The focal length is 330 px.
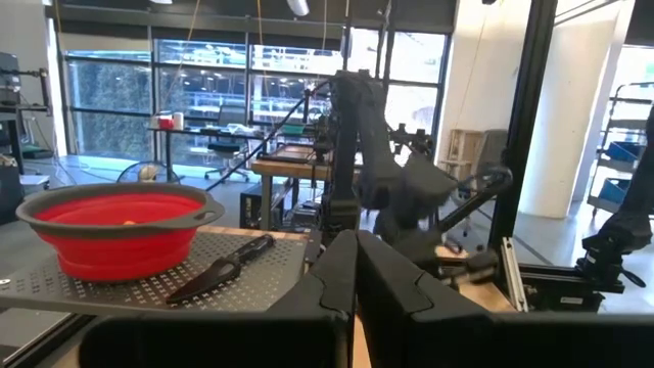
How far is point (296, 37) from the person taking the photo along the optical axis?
371.7cm

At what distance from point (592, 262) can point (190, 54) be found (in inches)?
163.35

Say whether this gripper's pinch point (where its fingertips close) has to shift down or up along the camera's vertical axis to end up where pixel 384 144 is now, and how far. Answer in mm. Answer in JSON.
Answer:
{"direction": "up", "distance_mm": 87}

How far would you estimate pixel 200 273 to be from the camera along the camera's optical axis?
0.394 metres

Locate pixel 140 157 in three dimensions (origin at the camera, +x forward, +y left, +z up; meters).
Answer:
(4.020, 2.307, 0.358)

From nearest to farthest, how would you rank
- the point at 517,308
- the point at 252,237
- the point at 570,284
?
1. the point at 252,237
2. the point at 517,308
3. the point at 570,284

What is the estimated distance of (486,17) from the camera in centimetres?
358.7

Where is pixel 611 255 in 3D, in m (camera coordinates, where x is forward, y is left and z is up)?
(0.697, -0.602, -0.145)

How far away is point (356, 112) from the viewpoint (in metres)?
0.581

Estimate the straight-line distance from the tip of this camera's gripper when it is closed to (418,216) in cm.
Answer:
32.6

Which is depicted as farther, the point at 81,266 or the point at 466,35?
the point at 466,35

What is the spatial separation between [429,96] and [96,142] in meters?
4.049

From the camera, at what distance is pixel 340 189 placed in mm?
691

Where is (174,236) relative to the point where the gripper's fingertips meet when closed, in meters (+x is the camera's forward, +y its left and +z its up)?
(0.261, 0.185, -0.037)

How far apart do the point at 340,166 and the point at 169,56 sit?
3.963m

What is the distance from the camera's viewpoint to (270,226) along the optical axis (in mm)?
2142

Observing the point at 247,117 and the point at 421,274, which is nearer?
the point at 421,274

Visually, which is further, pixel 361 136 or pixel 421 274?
pixel 361 136

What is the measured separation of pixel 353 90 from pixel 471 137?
355.1cm

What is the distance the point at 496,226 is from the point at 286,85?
11.346 ft

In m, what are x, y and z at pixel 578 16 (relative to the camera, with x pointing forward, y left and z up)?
(3.421, -2.610, 1.781)

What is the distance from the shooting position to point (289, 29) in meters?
3.698

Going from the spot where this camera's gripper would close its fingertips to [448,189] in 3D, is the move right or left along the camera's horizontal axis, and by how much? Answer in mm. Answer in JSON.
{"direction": "right", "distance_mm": 135}

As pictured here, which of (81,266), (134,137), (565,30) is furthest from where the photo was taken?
(134,137)

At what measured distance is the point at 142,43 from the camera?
3809 millimetres

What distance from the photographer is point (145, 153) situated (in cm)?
400.3

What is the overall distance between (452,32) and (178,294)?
4.090m
